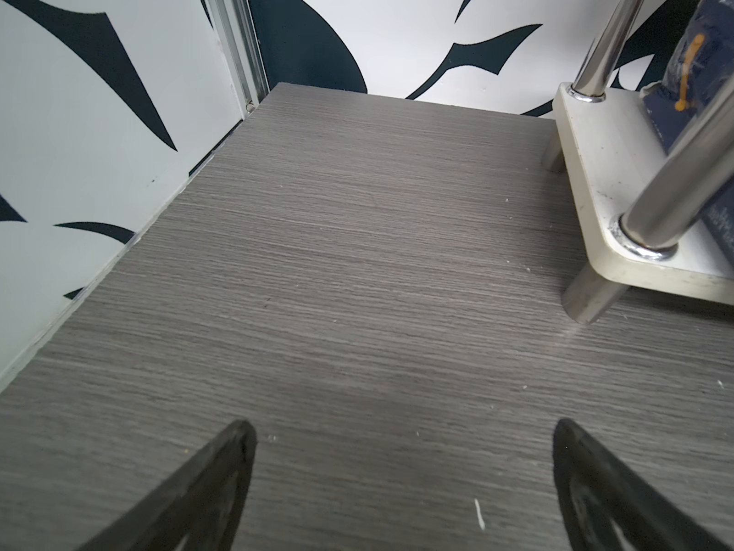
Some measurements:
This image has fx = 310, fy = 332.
Prompt: What's the spatial distance between point (576, 484) and point (282, 491) (cm)? Number only.
Response: 12.2

Prompt: How far from the camera would you say point (471, 519) is (cm)? Number only.
Response: 13.5

Prompt: Checking: how far is point (282, 491) from my camera right now (cm)? Number only.
Response: 14.6

